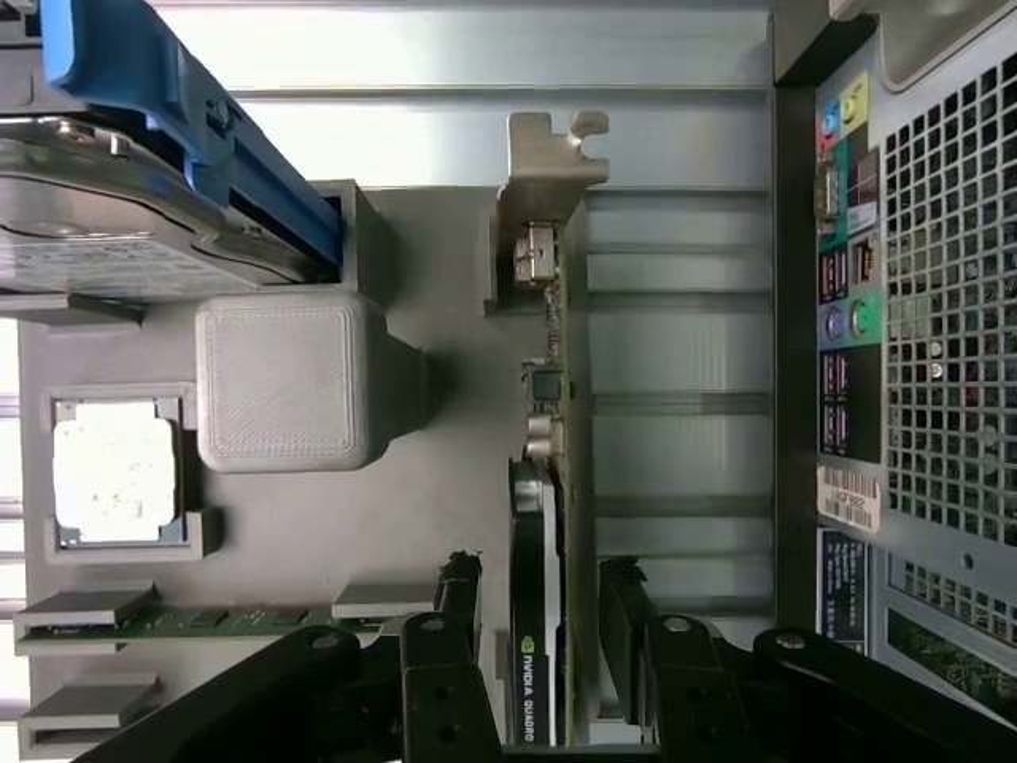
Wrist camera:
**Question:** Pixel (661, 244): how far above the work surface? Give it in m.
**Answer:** approx. 0.000 m

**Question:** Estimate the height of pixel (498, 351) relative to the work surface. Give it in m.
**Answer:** approx. 0.000 m

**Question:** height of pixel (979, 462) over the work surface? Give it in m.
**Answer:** approx. 0.095 m

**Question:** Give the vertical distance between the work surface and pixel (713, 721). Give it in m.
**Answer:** approx. 0.167 m

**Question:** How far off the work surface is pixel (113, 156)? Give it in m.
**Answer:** approx. 0.144 m

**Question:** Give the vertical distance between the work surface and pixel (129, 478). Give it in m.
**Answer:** approx. 0.016 m

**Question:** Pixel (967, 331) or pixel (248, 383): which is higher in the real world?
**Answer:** pixel (248, 383)

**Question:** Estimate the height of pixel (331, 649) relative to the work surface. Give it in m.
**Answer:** approx. 0.148 m

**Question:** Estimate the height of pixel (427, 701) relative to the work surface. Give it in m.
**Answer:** approx. 0.162 m

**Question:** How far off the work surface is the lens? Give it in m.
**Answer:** approx. 0.244 m

